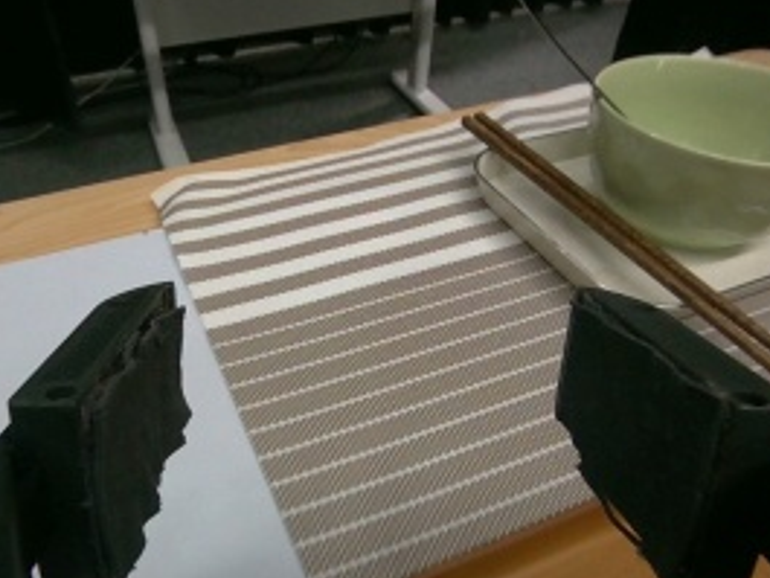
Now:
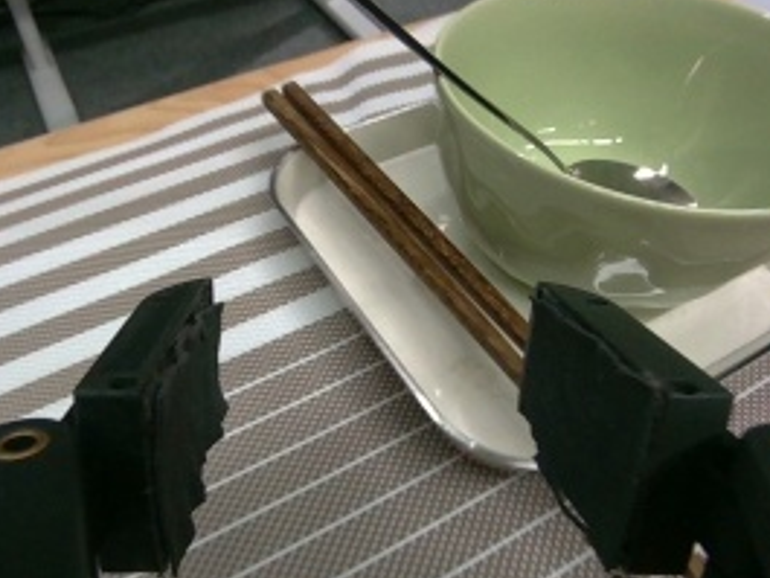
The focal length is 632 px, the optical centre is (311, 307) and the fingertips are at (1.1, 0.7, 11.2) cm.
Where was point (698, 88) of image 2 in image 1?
[758, 125]
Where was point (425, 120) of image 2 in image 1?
[569, 140]
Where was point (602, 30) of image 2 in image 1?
[696, 89]
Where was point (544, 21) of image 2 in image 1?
[660, 81]
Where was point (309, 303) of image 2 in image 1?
[497, 239]
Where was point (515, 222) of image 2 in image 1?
[649, 185]
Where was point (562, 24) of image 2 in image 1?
[670, 83]
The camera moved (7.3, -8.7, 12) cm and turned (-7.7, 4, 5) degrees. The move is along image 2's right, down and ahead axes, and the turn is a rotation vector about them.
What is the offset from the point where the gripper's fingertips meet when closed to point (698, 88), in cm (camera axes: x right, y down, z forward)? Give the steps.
Same point in image 1: (758, 125)
Lens distortion: small
Without the rotation = (758, 125) rotated by (7.7, -4, -5) degrees = (695, 2)
Parallax in y = 2 - 88 = -86 px
Pixels from centre = 2 - 307 = -305 px
Depth = (focal length * move down - pixels from centre * move ahead) / parallax = (632 * (-8.7) - (-305) * 12) / (-86) = (-5498.4 - (-3660)) / (-86) = -1838.4 / (-86) = 21.4 cm
Right of the camera: about 13.3 cm
Down from the camera: about -7.5 cm
Offset = (right, down, depth) - fingertips = (13.3, -7.5, 21.4) - (1.1, 0.7, 11.2) = (12.2, -8.2, 10.2) cm
Is that point where the fingertips would close? no
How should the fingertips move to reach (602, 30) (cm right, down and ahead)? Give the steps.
Same point in image 1: (696, 89)
Lens distortion: small
Without the rotation = (696, 89) rotated by (7.7, -4, -5) degrees = (635, -33)
Parallax in y = -33 - 30 = -63 px
Pixels from centre = -33 - 307 = -340 px
Depth = (focal length * move down - pixels from centre * move ahead) / parallax = (632 * (-8.7) - (-340) * 12) / (-63) = (-5498.4 - (-4080)) / (-63) = -1418.4 / (-63) = 22.5 cm
Right of the camera: about 10.5 cm
Down from the camera: about -10.0 cm
Offset = (right, down, depth) - fingertips = (10.5, -10.0, 22.5) - (1.1, 0.7, 11.2) = (9.4, -10.7, 11.3) cm
Is that point where the fingertips would close? no
